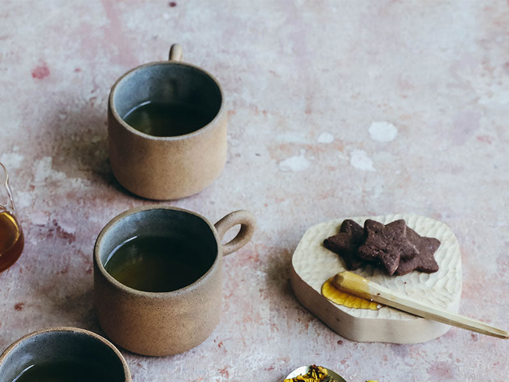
Let me know the length of the wooden honey spreader at (409,303).
Answer:
5 in.
Can you tell how far the wooden honey spreader at (409,303) is from the camera?
Answer:
30 in.
